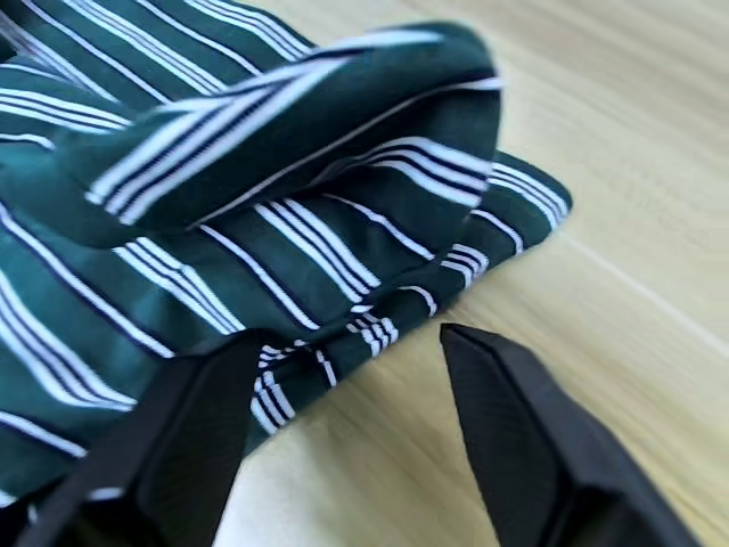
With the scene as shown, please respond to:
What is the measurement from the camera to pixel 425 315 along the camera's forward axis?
120 millimetres

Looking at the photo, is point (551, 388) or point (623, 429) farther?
point (623, 429)

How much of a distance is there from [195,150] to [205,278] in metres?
0.043

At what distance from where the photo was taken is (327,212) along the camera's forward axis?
0.366ft

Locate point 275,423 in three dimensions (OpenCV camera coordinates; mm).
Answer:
(-29, 42, 115)

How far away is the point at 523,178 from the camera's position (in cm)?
14.4

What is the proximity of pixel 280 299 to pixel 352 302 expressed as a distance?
24 mm

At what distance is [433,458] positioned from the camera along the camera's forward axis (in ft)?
0.371

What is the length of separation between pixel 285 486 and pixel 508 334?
0.092 metres

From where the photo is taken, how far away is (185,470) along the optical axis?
0.197 feet

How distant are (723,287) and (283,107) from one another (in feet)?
0.580

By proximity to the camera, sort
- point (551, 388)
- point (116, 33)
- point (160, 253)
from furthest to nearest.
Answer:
point (116, 33) → point (160, 253) → point (551, 388)

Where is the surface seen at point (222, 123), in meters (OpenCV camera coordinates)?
(-0.030, -0.037, 0.074)

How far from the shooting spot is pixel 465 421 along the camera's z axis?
8.9 cm

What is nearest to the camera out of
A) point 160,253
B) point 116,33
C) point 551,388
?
point 551,388

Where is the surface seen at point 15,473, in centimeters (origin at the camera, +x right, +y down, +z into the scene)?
(-10.7, 5.5, 10.3)

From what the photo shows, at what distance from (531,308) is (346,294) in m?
0.071

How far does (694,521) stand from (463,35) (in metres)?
0.160

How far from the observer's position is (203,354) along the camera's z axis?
0.073 m

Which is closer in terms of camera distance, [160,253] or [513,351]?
[513,351]

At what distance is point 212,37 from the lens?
0.588 ft

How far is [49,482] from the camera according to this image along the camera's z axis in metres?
0.104

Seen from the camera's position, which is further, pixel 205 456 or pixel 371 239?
pixel 371 239
